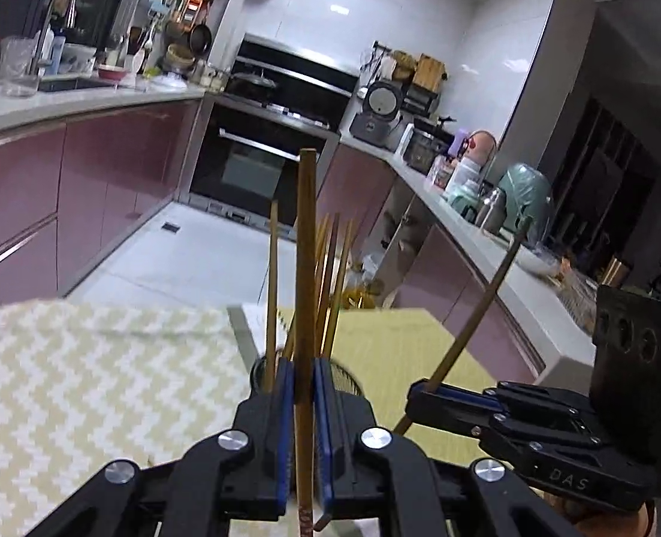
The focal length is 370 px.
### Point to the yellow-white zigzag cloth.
(106, 377)

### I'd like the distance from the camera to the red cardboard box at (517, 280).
I'd need a view that shows the red cardboard box, and this one doesn't.

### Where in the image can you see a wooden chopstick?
(305, 270)

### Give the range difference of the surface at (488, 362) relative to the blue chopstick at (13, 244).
There isn't a blue chopstick in this view.

